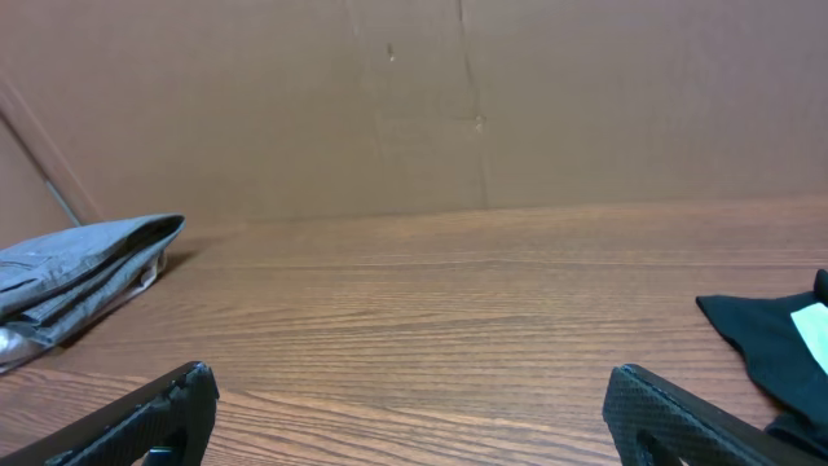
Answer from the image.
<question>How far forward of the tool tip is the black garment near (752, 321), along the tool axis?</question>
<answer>Roughly 20.1 centimeters.</answer>
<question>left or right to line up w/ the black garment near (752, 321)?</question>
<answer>My answer: right.</answer>
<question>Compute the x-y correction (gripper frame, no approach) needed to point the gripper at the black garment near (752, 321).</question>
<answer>Go 27.0 centimeters to the right and 13.1 centimeters down.</answer>
